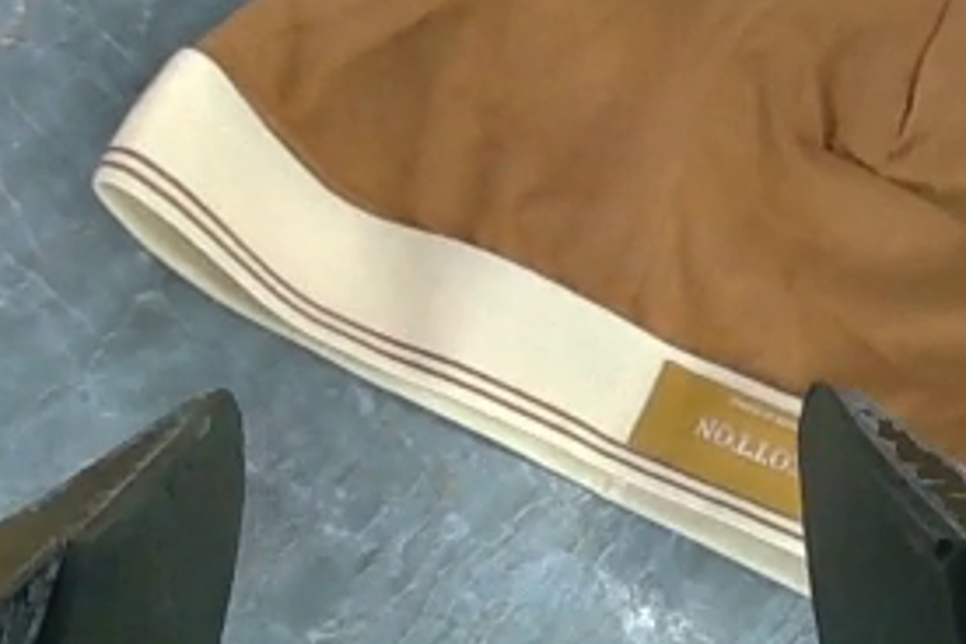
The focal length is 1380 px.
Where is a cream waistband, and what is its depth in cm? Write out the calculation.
Pixel: (414, 323)
Endpoints: (433, 411), (517, 265)
Apparent span = √((517 - 433)² + (411 - 265)²) = 168 px
Real span ≈ 4.0 cm
Depth = focal length · real span / apparent span = 1380 · 4.0 / 168 = 32.9 cm
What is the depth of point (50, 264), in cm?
31.1
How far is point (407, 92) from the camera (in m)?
0.320
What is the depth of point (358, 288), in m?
0.316
